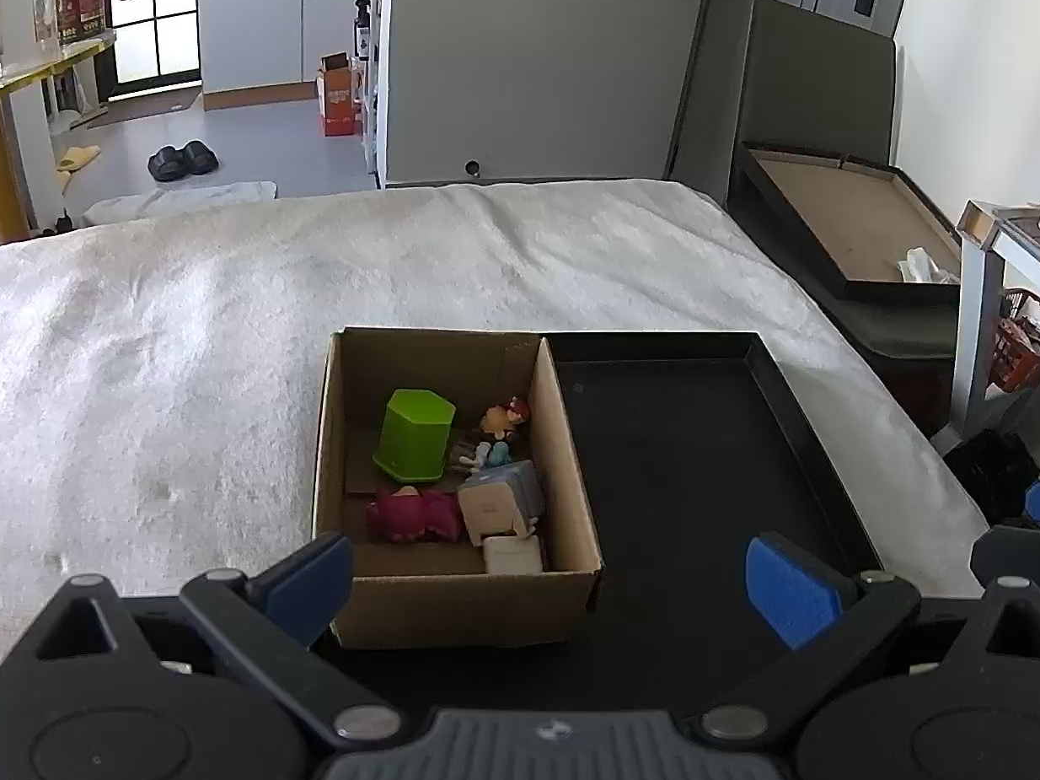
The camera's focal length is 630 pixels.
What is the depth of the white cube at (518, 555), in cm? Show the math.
True span ≈ 3.5 cm
Edge pixels: (483, 558), (541, 554)
Apparent span = √((541 − 483)² + (558 − 554)²) = 58 px
Depth = focal length × true span ÷ apparent span = 630 × 3.5 ÷ 58 = 38.0 cm
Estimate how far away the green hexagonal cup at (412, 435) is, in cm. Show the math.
True span ≈ 4.4 cm
Edge pixels: (382, 428), (448, 445)
Apparent span = √((448 − 382)² + (445 − 428)²) = 68 px
Depth = focal length × true span ÷ apparent span = 630 × 4.4 ÷ 68 = 40.8 cm
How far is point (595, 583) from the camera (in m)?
0.30
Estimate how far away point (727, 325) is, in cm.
63.7
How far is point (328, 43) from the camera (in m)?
2.22
